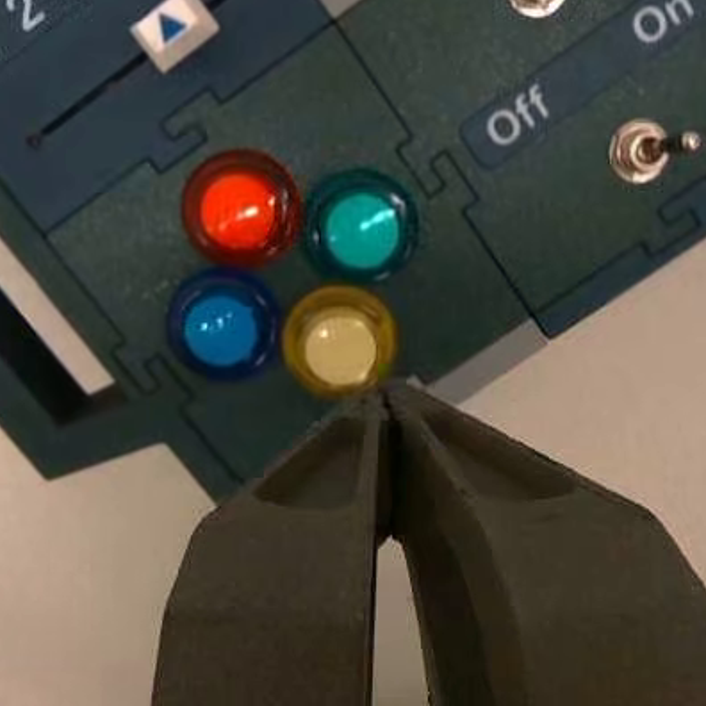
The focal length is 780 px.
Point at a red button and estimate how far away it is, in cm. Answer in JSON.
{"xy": [245, 207], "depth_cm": 20.3}
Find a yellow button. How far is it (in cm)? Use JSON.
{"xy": [339, 344], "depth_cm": 21.2}
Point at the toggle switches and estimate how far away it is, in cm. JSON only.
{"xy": [646, 150], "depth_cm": 20.6}
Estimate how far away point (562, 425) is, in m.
0.319
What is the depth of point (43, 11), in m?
0.200
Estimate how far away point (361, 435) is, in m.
0.111
